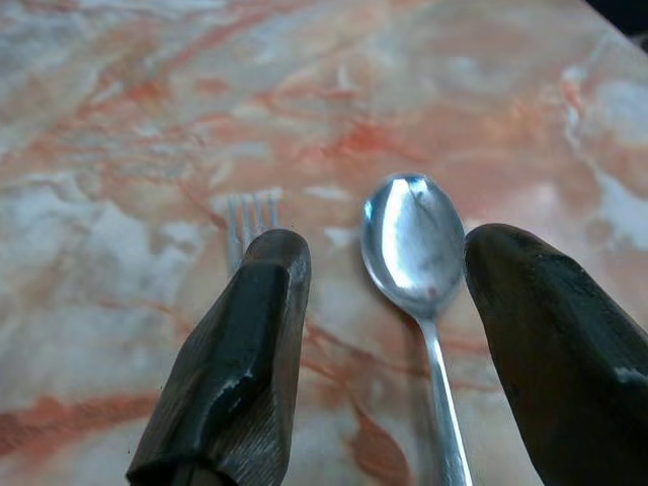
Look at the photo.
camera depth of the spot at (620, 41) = 25.4 cm.
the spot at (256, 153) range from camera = 23.4 cm.
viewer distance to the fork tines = 20.3 cm.
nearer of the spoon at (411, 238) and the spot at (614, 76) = The spoon at (411, 238).
